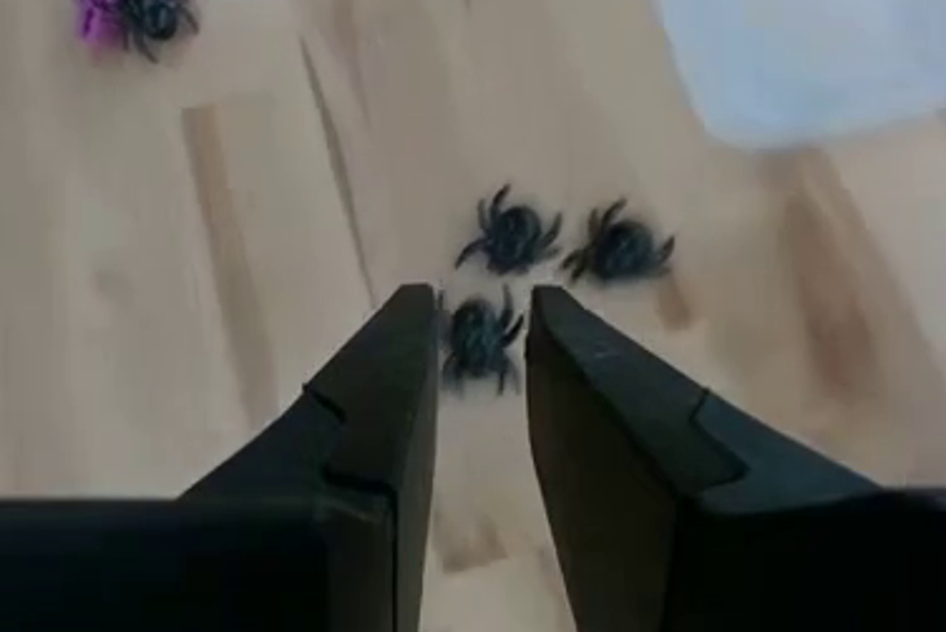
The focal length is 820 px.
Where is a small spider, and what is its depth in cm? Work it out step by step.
Pixel: (514, 240)
Opposite edges: (479, 223), (556, 253)
Span in the image = sqrt((556 - 479)**2 + (253 - 223)**2) = 83 px
Actual span ~ 2.4 cm
Distance from the camera = focal length * actual span / span in the image = 820 * 2.4 / 83 = 23.7 cm
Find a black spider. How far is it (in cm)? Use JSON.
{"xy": [481, 328], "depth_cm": 23.2}
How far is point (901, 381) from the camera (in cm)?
21.8
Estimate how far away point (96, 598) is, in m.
0.036
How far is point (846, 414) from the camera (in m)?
0.217
